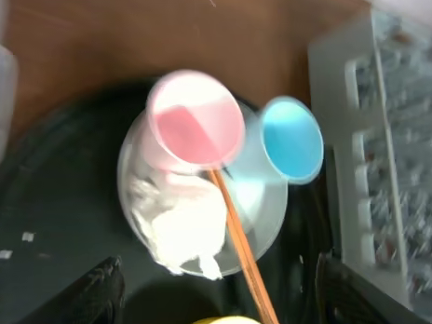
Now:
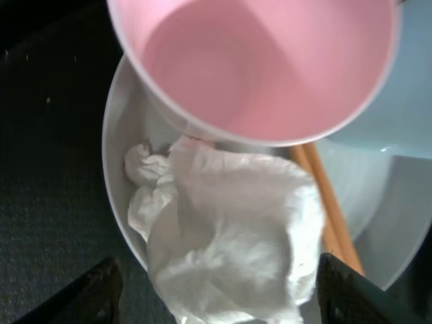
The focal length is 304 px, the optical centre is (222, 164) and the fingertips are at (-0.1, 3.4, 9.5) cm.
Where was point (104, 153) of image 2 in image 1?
[120, 178]
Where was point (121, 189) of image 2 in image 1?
[127, 197]
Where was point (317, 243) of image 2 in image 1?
[224, 224]
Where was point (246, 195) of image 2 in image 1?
[188, 194]
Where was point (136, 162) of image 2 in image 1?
[133, 184]
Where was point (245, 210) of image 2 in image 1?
[190, 199]
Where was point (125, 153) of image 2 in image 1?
[128, 180]
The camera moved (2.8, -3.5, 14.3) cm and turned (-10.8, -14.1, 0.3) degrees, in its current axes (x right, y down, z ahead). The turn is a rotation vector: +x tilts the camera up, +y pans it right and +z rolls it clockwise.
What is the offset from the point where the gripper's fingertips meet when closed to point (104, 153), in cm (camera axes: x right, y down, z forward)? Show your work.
Same point in image 1: (120, 178)
Lens distortion: small
Without the rotation = (120, 178) rotated by (10.8, 14.1, -0.3) degrees = (198, 121)
Shift in x = 198 − 104 = 94 px
Pixels from centre = 198 − 222 = -24 px
Depth = (focal length × move right − pixels from centre × move ahead) / shift = (304 × 2.8 − (-24) × 14.3) / 94 = (851.2 − (-343.2)) / 94 = 1194.4 / 94 = 12.7 cm
Right of the camera = (x − centre x) × depth / focal length = (104 − 222) × 12.7 / 304 = -4.9 cm
Down from the camera = (y − centre y) × depth / focal length = (153 − 164) × 12.7 / 304 = -0.5 cm
From the fingertips = (right, down, depth) − fingertips = (-4.9, -0.5, 12.7) − (-0.1, 3.4, 9.5) = (-4.8, -3.9, 3.2) cm
Between the fingers? no
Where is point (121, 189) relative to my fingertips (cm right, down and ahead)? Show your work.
Same point in image 1: (127, 197)
Lens distortion: small
Without the rotation = (127, 197) rotated by (10.8, 14.1, -0.3) degrees = (205, 139)
Shift in x = 205 − 121 = 84 px
Pixels from centre = 205 − 222 = -17 px
Depth = (focal length × move right − pixels from centre × move ahead) / shift = (304 × 2.8 − (-17) × 14.3) / 84 = (851.2 − (-243.1)) / 84 = 1094.3 / 84 = 13.0 cm
Right of the camera = (x − centre x) × depth / focal length = (121 − 222) × 13.0 / 304 = -4.3 cm
Down from the camera = (y − centre y) × depth / focal length = (189 − 164) × 13.0 / 304 = 1.1 cm
From the fingertips = (right, down, depth) − fingertips = (-4.3, 1.1, 13.0) − (-0.1, 3.4, 9.5) = (-4.2, -2.3, 3.5) cm
Between the fingers? no
